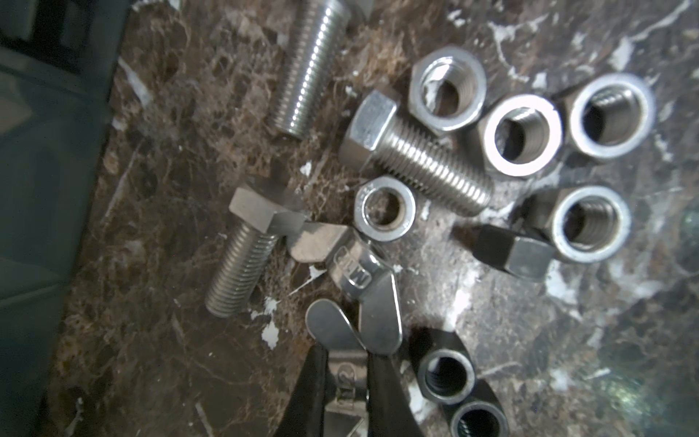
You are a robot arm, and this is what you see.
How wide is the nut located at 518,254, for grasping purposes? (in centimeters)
~1.1 centimeters.
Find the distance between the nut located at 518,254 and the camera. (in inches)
~2.8 inches.
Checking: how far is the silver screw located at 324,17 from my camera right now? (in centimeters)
~7.3 centimeters.
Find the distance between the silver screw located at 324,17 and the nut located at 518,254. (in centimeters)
~8.7 centimeters.
